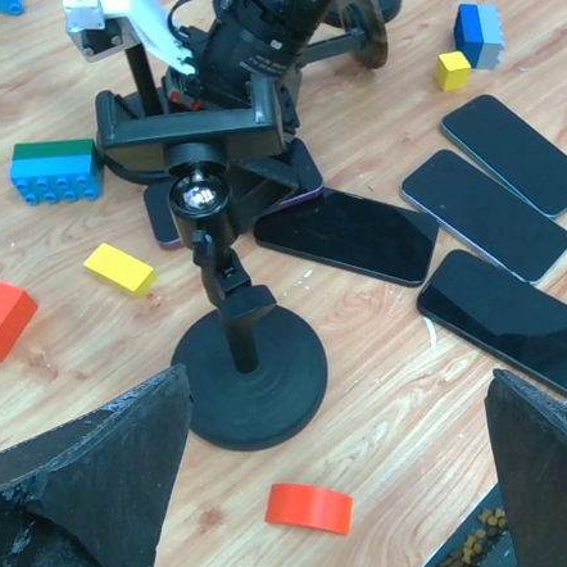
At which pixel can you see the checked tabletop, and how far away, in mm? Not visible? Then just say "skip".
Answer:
skip
